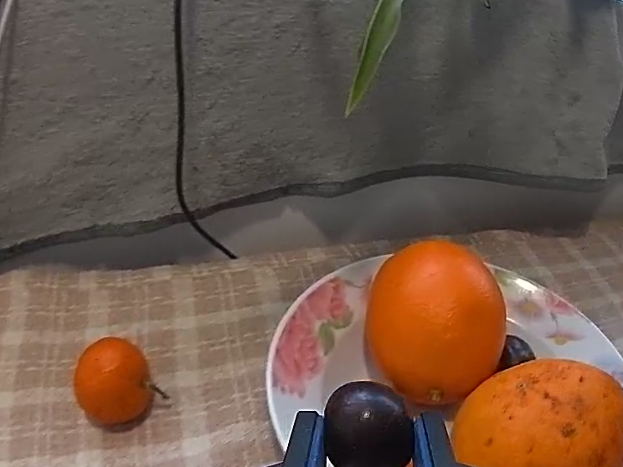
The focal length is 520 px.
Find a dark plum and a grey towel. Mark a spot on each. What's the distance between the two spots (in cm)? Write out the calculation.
Dark plum: at (368, 429), depth ≈ 11.3 cm
Grey towel: at (212, 89), depth ≈ 25.6 cm
Difference across the image ≈ 16.6 cm
Depth difference = 25.6 − 11.3 = 14.3 cm
Distance = √(difference across the image² + depth difference²) = √(16.6² + 14.3²) = 21.9 cm
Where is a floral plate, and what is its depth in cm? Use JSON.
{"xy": [297, 357], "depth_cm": 22.1}
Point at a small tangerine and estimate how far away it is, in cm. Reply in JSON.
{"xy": [113, 382], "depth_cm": 19.1}
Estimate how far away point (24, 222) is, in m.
0.26
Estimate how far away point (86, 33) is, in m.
0.21
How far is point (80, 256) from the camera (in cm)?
28.4
